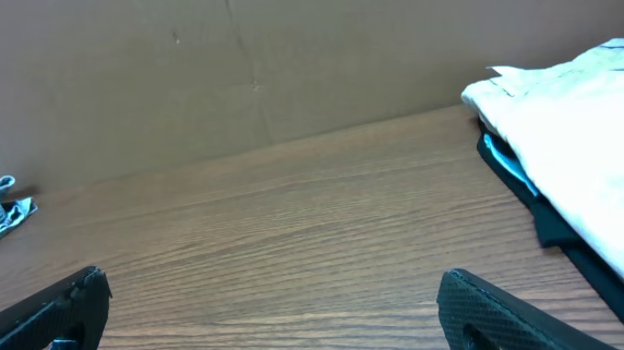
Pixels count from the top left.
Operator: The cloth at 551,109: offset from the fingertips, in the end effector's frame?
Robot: Shift 31.2 cm right, 4.4 cm down and 31.3 cm forward.
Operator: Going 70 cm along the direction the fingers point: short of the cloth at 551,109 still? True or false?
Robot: False.
